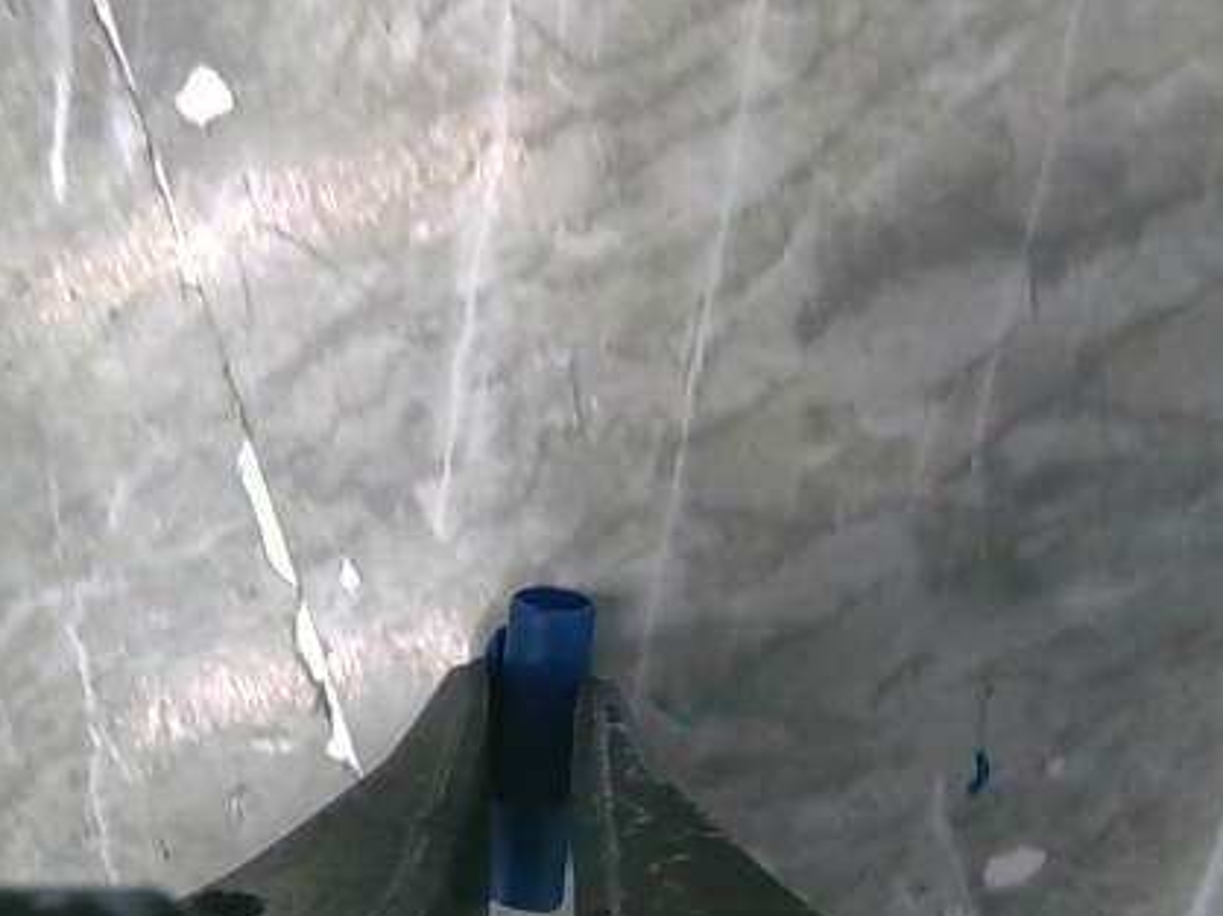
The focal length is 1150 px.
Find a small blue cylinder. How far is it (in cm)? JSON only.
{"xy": [542, 648], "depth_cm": 14.3}
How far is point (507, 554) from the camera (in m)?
0.149
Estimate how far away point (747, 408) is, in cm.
14.1
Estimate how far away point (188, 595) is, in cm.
15.5
